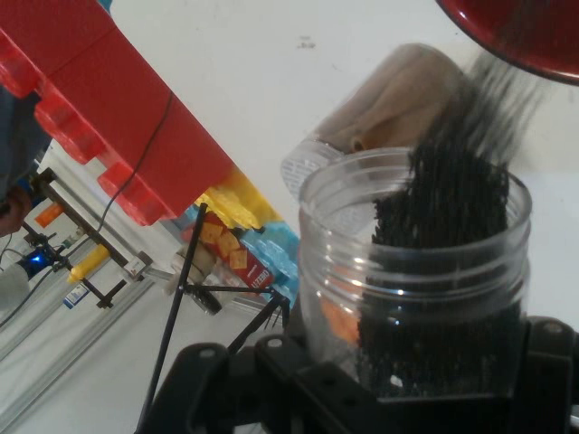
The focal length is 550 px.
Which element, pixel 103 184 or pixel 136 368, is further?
pixel 136 368

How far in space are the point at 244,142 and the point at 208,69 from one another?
102mm

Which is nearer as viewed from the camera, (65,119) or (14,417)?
(65,119)

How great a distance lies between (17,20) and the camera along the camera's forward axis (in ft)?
2.71

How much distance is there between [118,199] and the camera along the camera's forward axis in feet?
3.02

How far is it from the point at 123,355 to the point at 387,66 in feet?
6.78

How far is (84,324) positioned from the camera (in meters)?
2.58

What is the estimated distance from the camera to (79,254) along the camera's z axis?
2.05 m

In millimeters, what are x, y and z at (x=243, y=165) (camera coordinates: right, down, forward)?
(-63, -65, 696)

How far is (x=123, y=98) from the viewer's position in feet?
2.89

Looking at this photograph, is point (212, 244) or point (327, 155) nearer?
point (327, 155)

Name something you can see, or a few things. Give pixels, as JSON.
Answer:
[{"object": "jar", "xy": [416, 289]}]

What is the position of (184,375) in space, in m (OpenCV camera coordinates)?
(-0.024, 0.035, 0.121)

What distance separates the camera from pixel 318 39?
420 mm

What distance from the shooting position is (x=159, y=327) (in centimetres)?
215.1

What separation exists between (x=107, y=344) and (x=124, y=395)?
1.656ft

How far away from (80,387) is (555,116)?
2.27 metres

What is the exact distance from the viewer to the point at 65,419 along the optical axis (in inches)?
81.52
